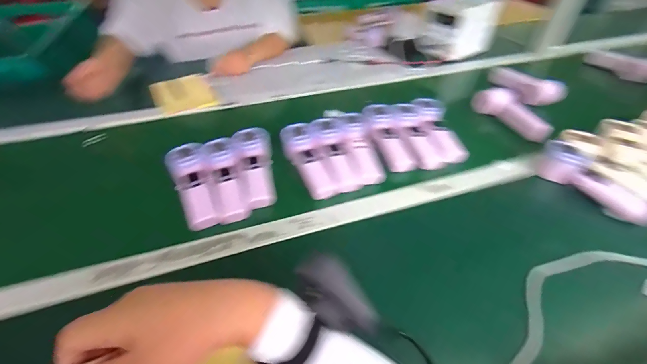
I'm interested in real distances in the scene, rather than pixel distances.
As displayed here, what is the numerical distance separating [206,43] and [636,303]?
1225 millimetres

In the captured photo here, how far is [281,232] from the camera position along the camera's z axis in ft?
1.511

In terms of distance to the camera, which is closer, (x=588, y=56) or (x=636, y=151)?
(x=636, y=151)

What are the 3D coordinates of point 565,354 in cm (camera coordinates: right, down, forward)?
(36.3, 25.8, 44.5)

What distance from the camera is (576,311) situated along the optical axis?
449 mm

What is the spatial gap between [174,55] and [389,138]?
83.4 cm

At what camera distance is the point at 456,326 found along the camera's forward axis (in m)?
0.418

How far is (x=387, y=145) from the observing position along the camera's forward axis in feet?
1.876

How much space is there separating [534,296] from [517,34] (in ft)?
3.667

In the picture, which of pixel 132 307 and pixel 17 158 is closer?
pixel 132 307

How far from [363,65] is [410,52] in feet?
0.528

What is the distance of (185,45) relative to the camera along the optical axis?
3.291 feet

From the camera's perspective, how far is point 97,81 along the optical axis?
2.335 ft

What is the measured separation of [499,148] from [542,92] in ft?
0.601

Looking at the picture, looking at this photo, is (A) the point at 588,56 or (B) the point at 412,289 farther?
(A) the point at 588,56

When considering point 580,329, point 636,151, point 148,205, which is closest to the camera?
point 580,329

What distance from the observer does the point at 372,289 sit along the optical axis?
0.448m

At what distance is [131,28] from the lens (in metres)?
0.965

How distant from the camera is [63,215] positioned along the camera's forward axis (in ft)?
1.881

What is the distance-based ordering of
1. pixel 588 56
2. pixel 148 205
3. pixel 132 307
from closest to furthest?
pixel 132 307 → pixel 148 205 → pixel 588 56

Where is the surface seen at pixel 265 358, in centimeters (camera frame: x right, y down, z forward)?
(-4.1, 12.5, 21.1)

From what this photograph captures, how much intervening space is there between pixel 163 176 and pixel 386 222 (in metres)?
0.547

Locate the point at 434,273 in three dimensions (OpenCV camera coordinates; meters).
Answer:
(0.166, 0.137, 0.447)
